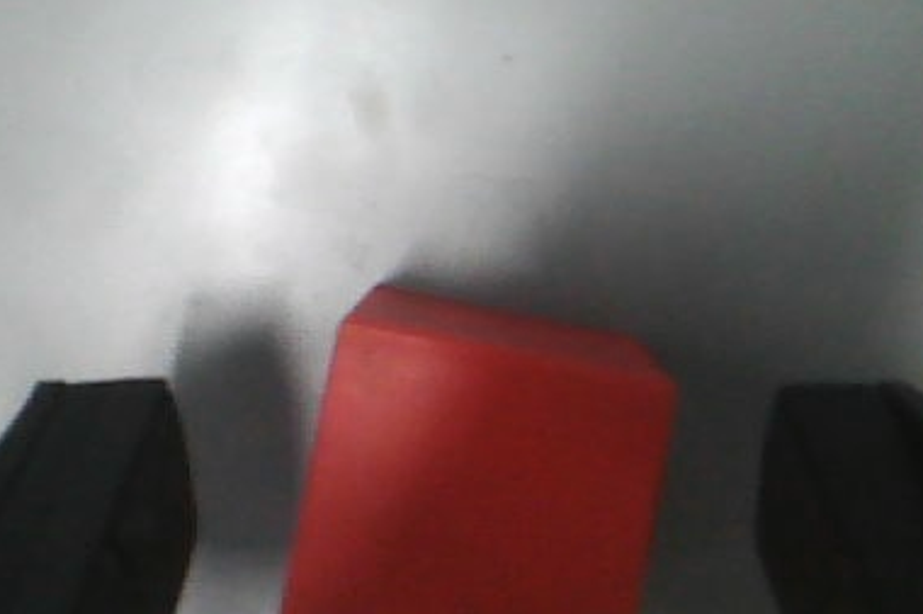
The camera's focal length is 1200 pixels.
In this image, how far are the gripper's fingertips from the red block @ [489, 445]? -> The gap is 0.3 cm.
